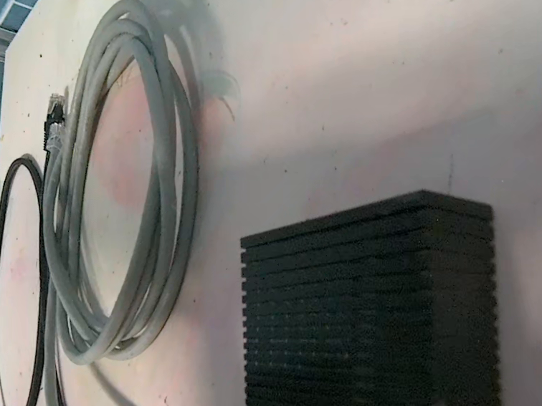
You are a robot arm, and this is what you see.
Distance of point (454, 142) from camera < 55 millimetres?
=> No.
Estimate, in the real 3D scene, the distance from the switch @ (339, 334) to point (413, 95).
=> My estimate is 67 millimetres.
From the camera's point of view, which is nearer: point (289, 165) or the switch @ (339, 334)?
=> The switch @ (339, 334) is in front.
